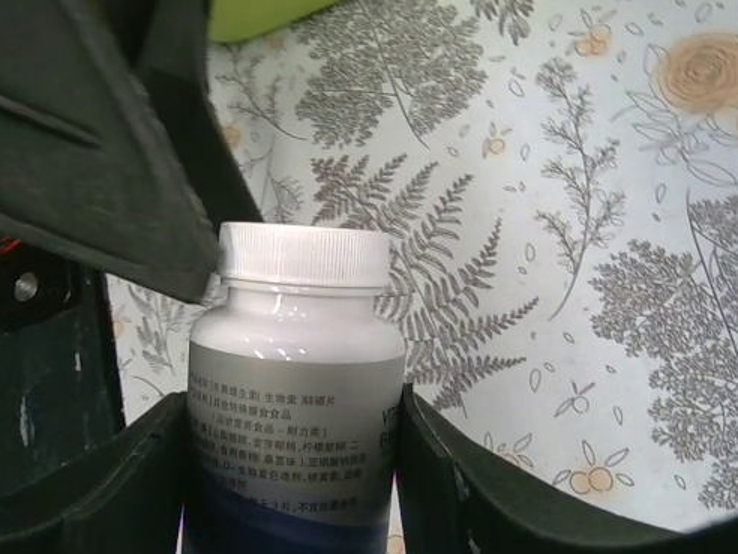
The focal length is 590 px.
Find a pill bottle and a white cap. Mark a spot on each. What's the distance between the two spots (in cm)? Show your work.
Pill bottle: pixel (296, 368), depth ≈ 11.5 cm
White cap: pixel (300, 255), depth ≈ 11.6 cm
Offset across the image ≈ 2.2 cm
Depth offset = 11.6 - 11.5 = 0.1 cm
Total distance = √(offset across the image² + depth offset²) = √(2.2² + 0.1²) = 2.2 cm
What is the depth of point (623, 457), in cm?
24.1
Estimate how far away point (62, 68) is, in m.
0.115
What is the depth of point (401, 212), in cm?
30.5
